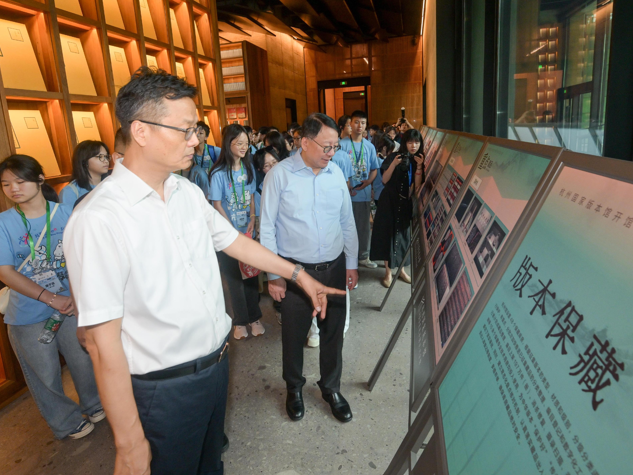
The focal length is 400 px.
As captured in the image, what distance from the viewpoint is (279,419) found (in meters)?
2.34

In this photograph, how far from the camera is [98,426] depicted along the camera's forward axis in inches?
94.6

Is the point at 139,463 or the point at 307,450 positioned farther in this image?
the point at 307,450

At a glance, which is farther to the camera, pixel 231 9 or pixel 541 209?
pixel 231 9

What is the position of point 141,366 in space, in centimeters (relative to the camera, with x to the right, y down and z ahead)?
(-52, 38, 118)

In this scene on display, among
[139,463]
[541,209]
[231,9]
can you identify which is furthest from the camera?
[231,9]

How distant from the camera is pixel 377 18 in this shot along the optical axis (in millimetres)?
12883

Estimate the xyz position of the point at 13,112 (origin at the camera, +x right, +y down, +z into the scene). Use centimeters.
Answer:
(-222, -91, 292)

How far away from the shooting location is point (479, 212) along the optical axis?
4.11ft

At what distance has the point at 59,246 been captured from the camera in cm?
229

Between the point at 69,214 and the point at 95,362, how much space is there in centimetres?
163

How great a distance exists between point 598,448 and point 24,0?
3.86 meters

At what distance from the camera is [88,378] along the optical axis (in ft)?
7.84

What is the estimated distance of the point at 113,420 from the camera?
1.06m

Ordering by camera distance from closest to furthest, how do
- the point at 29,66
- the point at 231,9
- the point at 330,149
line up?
the point at 330,149 → the point at 29,66 → the point at 231,9

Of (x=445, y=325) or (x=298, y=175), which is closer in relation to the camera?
(x=445, y=325)

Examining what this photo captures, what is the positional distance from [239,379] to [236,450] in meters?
0.65

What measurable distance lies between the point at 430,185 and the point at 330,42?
15.7 metres

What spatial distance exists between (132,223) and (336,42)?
1782 cm

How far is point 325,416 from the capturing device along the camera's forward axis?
235 centimetres

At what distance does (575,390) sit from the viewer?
52cm

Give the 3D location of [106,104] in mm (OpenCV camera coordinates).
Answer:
(-1982, -1249, 3784)

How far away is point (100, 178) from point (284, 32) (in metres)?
13.5
